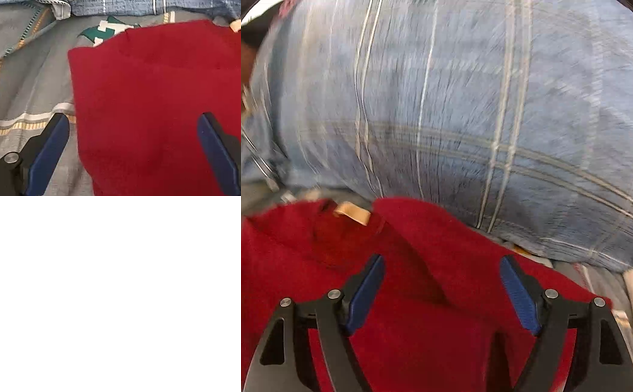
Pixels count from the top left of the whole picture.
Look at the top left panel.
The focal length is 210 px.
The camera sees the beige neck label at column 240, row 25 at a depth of 0.215 meters.
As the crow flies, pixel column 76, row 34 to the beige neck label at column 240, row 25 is 0.213 meters.
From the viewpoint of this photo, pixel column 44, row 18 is 0.232 meters away.
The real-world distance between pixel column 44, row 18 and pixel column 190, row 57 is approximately 0.180 meters.
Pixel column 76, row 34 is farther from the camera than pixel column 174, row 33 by 0.050 meters.
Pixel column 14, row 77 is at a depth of 0.194 meters.
